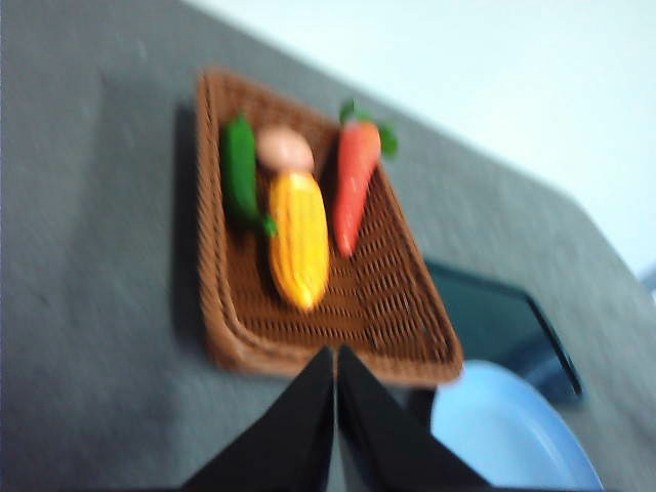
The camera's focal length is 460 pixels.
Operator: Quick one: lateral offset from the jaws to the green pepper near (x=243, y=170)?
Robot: 7.5 centimeters left
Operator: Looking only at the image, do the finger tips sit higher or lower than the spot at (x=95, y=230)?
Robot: lower
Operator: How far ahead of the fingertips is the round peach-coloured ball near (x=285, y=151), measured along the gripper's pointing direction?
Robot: around 32.0 centimeters
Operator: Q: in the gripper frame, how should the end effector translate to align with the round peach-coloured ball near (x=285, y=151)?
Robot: 4.7 centimeters left / 0.4 centimeters up
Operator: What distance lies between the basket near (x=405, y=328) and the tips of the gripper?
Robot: around 25.3 centimeters
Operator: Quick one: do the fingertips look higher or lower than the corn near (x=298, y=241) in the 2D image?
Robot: lower
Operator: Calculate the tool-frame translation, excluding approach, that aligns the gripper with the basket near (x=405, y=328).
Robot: 5.4 centimeters right / 11.9 centimeters down
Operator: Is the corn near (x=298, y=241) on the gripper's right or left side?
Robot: left
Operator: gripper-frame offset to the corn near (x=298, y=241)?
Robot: 2.7 centimeters left / 4.1 centimeters down / 20.6 centimeters forward
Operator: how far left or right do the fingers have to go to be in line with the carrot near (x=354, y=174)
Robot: 1.6 centimeters right
